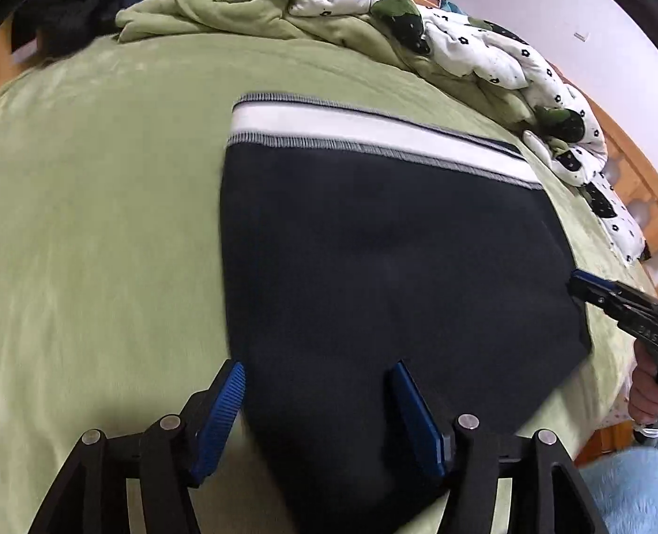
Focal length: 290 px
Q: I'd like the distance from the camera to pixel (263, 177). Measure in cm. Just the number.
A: 17.3
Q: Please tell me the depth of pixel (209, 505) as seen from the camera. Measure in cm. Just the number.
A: 8.8
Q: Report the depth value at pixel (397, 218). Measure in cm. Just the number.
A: 18.0
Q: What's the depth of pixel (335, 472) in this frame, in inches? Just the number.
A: 4.1
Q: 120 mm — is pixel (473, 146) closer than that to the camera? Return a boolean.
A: False
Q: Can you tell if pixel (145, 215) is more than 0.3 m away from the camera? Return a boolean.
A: False
